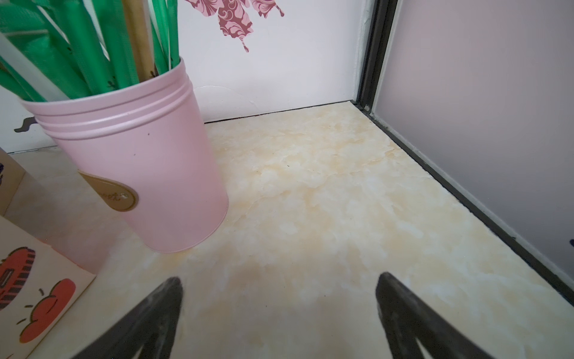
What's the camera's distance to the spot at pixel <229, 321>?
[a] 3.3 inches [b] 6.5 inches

[b] 6.5 inches

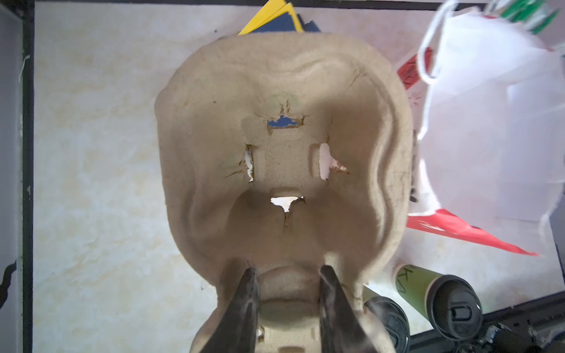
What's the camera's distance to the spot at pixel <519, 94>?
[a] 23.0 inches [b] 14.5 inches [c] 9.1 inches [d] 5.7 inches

[c] 9.1 inches

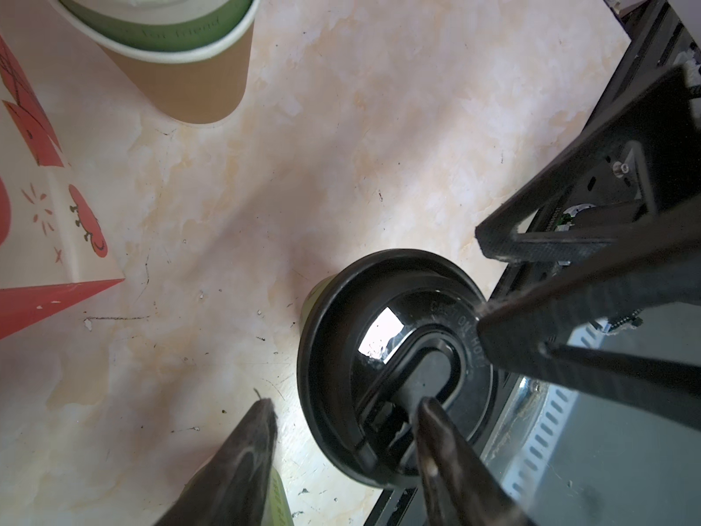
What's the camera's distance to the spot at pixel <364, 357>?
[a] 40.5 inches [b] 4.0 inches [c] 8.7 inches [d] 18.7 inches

[b] 4.0 inches

